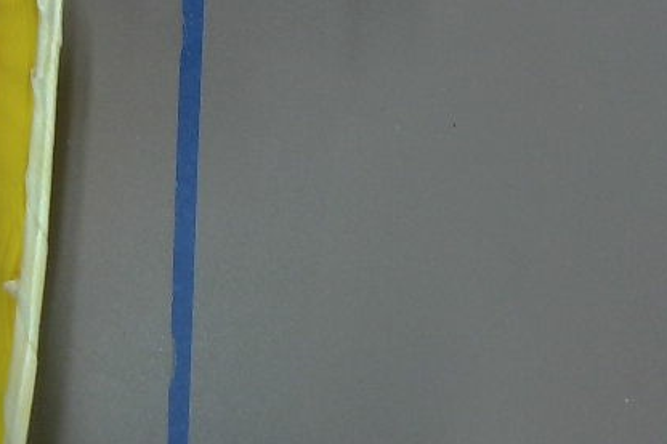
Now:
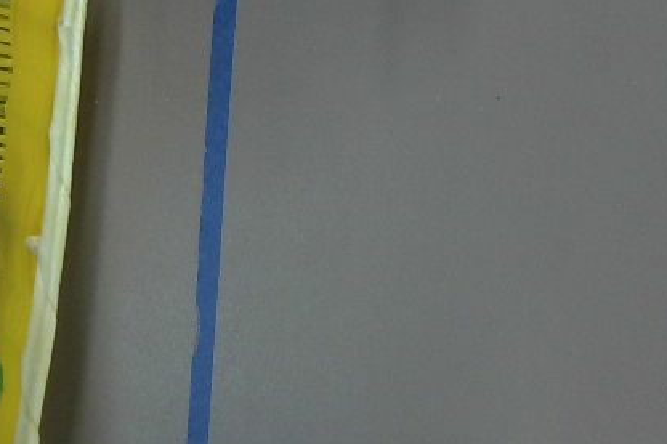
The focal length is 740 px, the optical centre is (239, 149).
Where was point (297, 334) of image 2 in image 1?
[270, 359]
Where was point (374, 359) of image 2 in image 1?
[345, 380]
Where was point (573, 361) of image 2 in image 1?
[532, 373]
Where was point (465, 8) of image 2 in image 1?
[420, 42]
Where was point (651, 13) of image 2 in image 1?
[594, 42]
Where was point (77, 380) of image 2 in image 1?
[57, 414]
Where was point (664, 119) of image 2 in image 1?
[609, 141]
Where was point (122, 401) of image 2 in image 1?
[102, 433]
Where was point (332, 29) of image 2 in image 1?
[295, 65]
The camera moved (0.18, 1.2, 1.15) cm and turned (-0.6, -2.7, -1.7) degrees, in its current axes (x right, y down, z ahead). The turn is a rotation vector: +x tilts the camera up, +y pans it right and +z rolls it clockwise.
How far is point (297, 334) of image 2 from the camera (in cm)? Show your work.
In image 1: (270, 359)
Lens distortion: small
Corrected for the turn = (270, 359) rotated by (0.6, 2.7, 1.7) degrees = (299, 353)
Disparity in y = 353 − 334 = 19 px
Pixels from centre = 353 − 149 = 204 px
Depth = (focal length × move down − pixels from centre × move ahead) / disparity = (740 × 1.2 − 204 × 1.15) / 19 = (888 − 234.6) / 19 = 653.4 / 19 = 34.4 cm
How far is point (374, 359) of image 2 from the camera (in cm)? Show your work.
In image 1: (345, 380)
Lens distortion: small
Corrected for the turn = (345, 380) rotated by (0.6, 2.7, 1.7) degrees = (374, 377)
Disparity in y = 377 − 359 = 18 px
Pixels from centre = 377 − 149 = 228 px
Depth = (focal length × move down − pixels from centre × move ahead) / disparity = (740 × 1.2 − 228 × 1.15) / 18 = (888 − 262.2) / 18 = 625.8 / 18 = 34.8 cm
